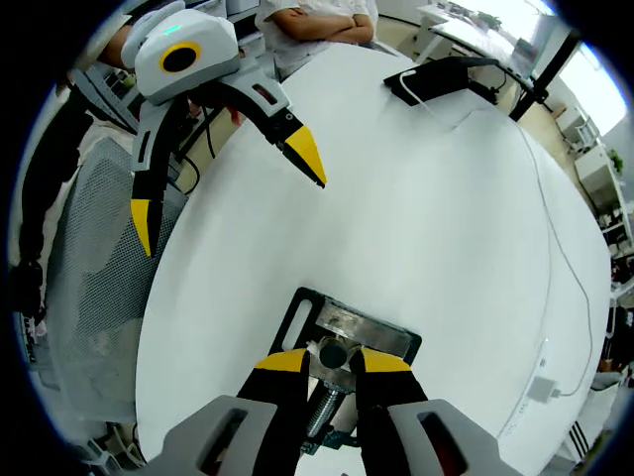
Kindly provide the distance between point (217,147) and the rubber stopper at (333,352).
a: 55.7 in b: 100.1 in c: 180.0 in
-> a
I'd like the distance from the camera to the rubber stopper at (333,352).
a: 2.5 in b: 4.6 in c: 8.3 in
-> b
Report the depth value at point (217,147).
a: 77.9 in b: 43.0 in
-> b
Find which of point (253,129) and point (435,323) lies farther from the camera.
a: point (435,323) b: point (253,129)
-> b
For this image, determine the depth of point (225,173).
a: 16.5 in b: 54.3 in c: 29.9 in d: 9.1 in
-> d
